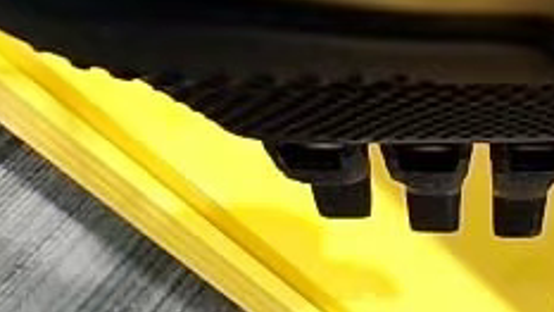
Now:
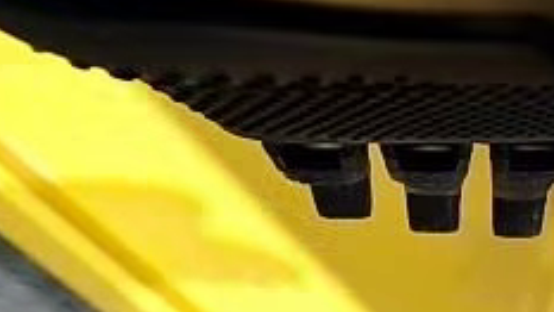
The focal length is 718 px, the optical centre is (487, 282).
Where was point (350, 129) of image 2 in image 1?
on the gripper
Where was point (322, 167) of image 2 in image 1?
on the gripper
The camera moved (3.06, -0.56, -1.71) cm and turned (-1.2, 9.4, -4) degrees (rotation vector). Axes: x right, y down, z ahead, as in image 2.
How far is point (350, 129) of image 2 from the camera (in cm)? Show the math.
In image 1: it moves with the camera, so can't triangulate
Depth ≈ 8.6 cm
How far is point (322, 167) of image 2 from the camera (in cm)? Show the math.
In image 1: it moves with the camera, so can't triangulate
Depth ≈ 11.8 cm
